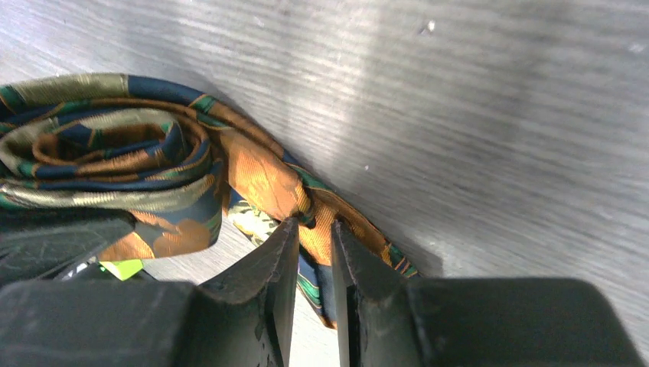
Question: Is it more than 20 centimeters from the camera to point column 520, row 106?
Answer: No.

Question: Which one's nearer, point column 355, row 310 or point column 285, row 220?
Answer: Point column 355, row 310.

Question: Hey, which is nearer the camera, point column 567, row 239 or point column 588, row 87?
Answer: Point column 588, row 87.

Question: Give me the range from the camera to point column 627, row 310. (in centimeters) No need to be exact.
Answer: 10 centimeters.

